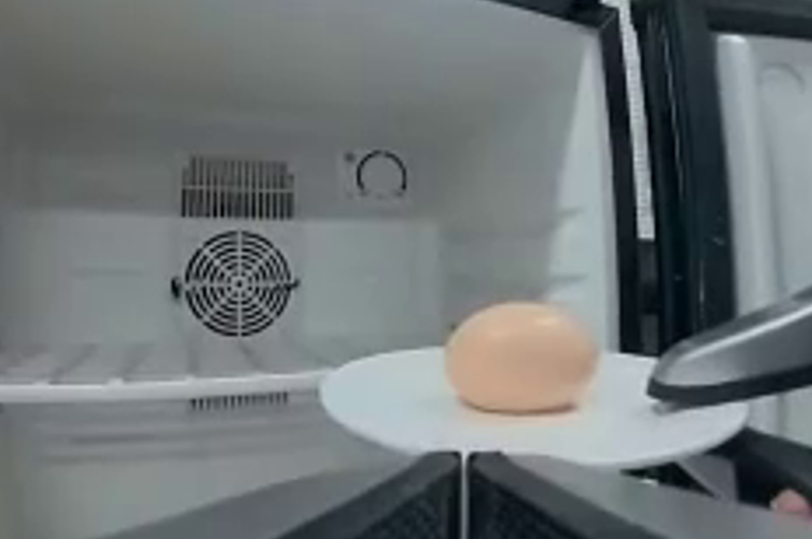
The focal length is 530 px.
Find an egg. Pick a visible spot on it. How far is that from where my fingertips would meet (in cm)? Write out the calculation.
Where the fingertips would meet: pixel (482, 442), depth ≈ 11.0 cm
Egg: pixel (519, 355), depth ≈ 18.4 cm
Forward = object depth - fingertip depth = 18.4 - 11.0 = 7.4 cm
Right of the fingertips ≈ 1.8 cm
Down from the fingertips ≈ 0.3 cm
Total distance = √(forward² + right² + down²) = √(7.4² + 1.8² + 0.3²) = 7.6 cm
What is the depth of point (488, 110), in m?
0.40
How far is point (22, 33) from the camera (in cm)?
23.0
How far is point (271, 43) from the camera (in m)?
0.29
